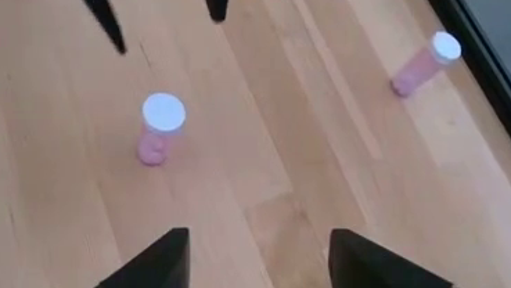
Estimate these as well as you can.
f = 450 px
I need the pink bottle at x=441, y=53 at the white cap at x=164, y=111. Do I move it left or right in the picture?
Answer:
left
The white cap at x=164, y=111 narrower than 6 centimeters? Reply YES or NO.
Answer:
YES
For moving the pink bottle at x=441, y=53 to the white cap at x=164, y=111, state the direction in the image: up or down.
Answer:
down
